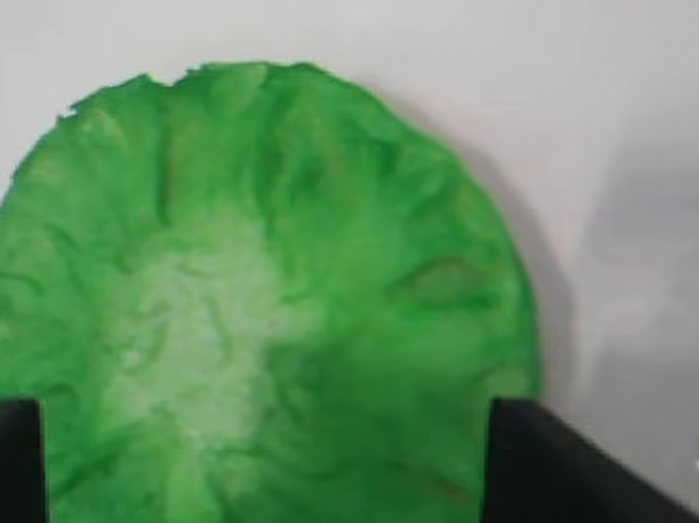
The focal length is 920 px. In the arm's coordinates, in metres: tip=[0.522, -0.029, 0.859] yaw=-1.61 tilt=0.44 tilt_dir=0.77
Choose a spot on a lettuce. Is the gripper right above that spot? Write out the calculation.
Lettuce: at (253, 294)
Going straight down, the gripper lands at: (350, 386)
Offset right in the image ≈ -0.020 m
Offset up in the image ≈ 0.017 m
Image right, in the arm's axes = (cos(yaw), sin(yaw)) = (cos(-1.61), sin(-1.61)) = (-0.039, -0.999)
Image up, in the arm's axes = (-sin(yaw), cos(yaw)) = (0.999, -0.039)
Move = offset right · image right + offset up · image up = -0.020 · (-0.039, -0.999) + 0.017 · (0.999, -0.039) = (0.018, 0.019) m
Goal = tip + move = (0.522, -0.029) + (0.018, 0.019) = (0.540, -0.010) m
Length of the move = √(0.018² + 0.019²) = 0.026 m
Lined up (within 0.02 m)? 0.026 ≥ 0.02, so no
